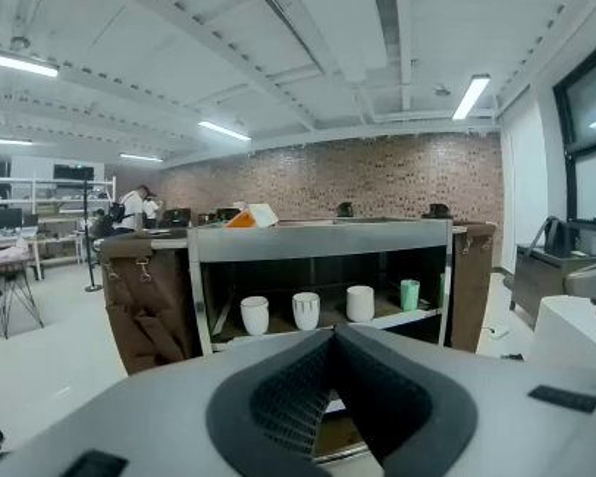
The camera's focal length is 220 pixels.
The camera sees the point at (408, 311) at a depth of 0.7 meters.
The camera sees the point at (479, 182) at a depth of 3.0 meters.
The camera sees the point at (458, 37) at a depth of 1.4 meters.
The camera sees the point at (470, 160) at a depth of 3.0 meters.
